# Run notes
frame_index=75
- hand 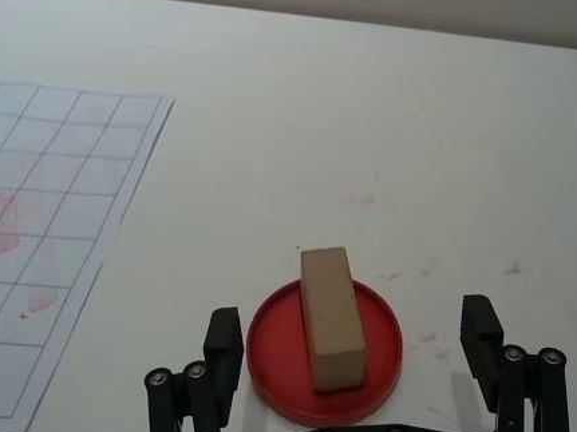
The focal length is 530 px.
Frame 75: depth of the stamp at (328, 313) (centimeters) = 22
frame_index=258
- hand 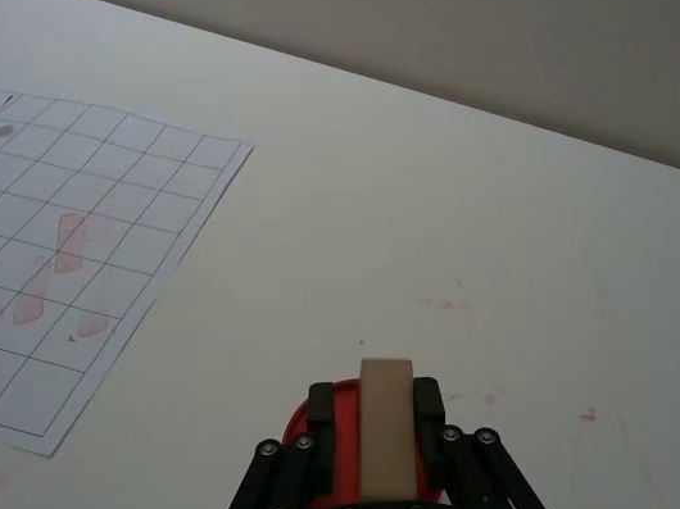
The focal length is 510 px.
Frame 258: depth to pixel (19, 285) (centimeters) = 26
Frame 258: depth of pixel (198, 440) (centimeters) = 23
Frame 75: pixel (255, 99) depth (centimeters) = 35
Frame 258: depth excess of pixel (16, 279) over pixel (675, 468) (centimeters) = 4
